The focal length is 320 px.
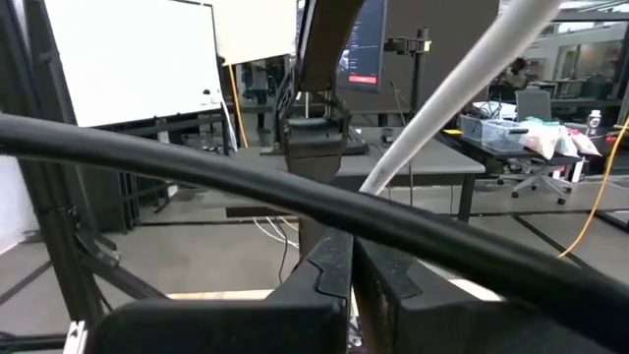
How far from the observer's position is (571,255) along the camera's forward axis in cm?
219.7

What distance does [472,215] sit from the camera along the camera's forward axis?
2805mm

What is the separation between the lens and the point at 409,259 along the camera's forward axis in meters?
0.074

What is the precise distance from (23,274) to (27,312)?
0.474 metres

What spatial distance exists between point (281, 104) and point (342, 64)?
691mm

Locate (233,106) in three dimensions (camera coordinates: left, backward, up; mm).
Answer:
(865, -3141, 701)

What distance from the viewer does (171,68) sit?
2.582 metres

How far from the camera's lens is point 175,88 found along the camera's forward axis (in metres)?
2.643

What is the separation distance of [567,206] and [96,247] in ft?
11.824

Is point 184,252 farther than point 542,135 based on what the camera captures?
Yes

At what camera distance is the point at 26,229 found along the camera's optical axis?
2518mm

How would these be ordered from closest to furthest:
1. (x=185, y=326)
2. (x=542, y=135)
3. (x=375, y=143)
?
1. (x=185, y=326)
2. (x=375, y=143)
3. (x=542, y=135)

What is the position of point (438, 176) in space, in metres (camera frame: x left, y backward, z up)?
(-0.324, -0.870, 0.003)

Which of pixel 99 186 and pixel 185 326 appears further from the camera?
pixel 99 186

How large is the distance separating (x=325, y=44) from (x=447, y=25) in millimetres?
2699

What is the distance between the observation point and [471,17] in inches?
99.69

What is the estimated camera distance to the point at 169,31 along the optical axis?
2525 mm
